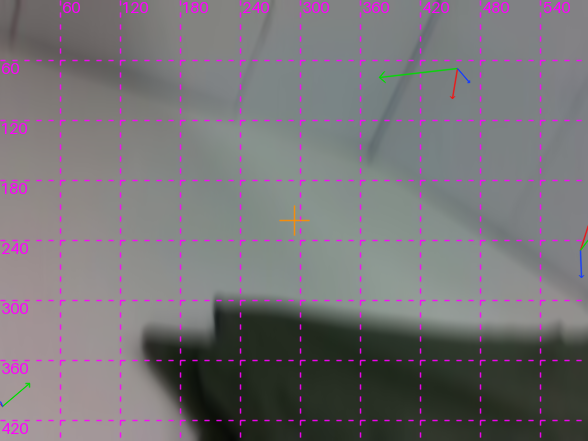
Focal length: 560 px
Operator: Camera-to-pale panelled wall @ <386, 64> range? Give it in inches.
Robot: 48.3 in from the camera.
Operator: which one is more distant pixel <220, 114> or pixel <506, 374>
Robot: The farther one is pixel <220, 114>.
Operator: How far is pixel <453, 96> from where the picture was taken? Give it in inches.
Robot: 46.6 in.
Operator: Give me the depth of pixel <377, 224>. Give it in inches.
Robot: Looks like 31.2 in.
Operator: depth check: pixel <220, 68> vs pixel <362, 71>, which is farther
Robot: Pixel <362, 71> is farther.
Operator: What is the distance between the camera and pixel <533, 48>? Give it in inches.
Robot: Depth: 41.9 in.
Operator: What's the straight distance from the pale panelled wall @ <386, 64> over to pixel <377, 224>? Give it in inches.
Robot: approx 22.2 in
